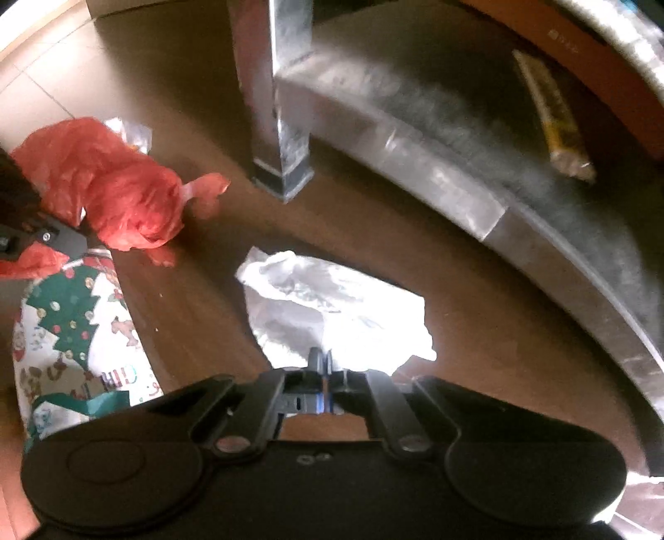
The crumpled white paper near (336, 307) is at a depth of 14.8cm.
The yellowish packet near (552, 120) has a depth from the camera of 13.6cm.
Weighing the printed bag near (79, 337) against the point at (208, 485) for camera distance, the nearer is the point at (208, 485).
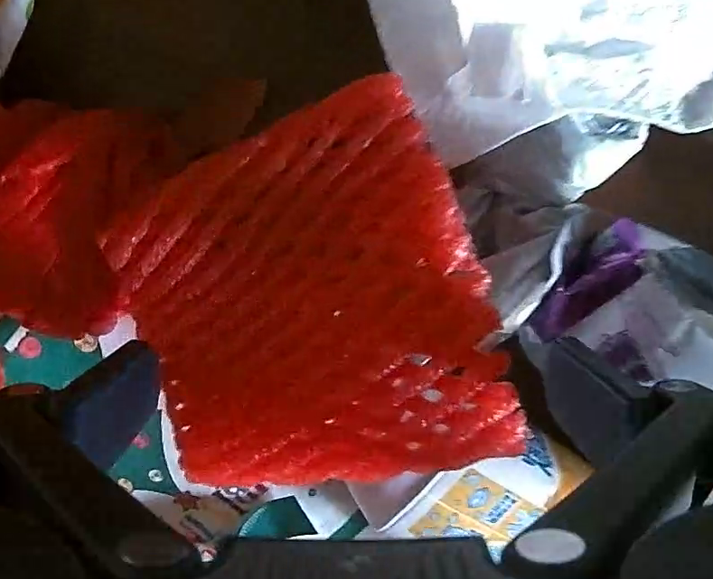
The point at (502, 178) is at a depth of 17.0cm.
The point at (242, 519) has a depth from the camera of 19.9cm.
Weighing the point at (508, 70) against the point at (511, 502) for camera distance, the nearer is the point at (508, 70).
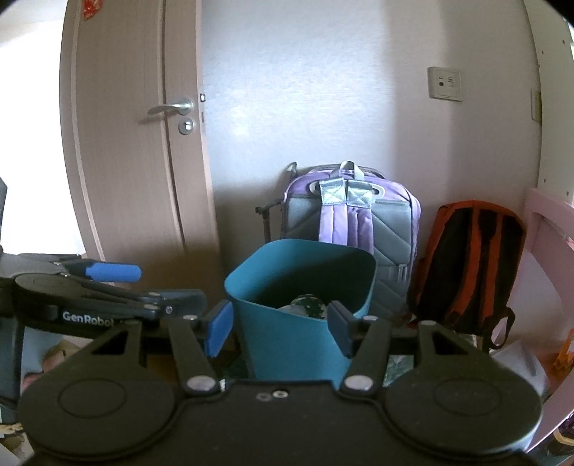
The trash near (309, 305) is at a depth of 51.0cm.
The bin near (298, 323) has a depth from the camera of 32.8cm.
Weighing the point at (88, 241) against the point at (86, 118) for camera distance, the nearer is the point at (86, 118).
